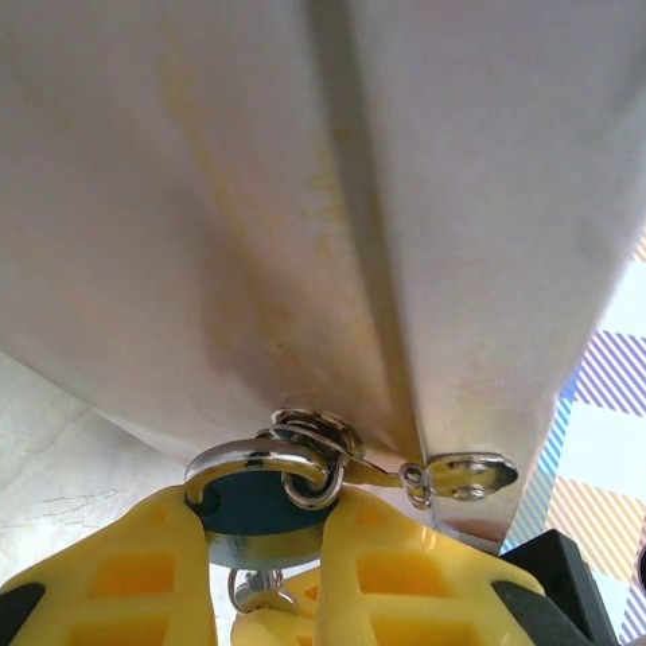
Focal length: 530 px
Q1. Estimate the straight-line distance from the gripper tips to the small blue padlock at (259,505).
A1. 1.1 centimeters.

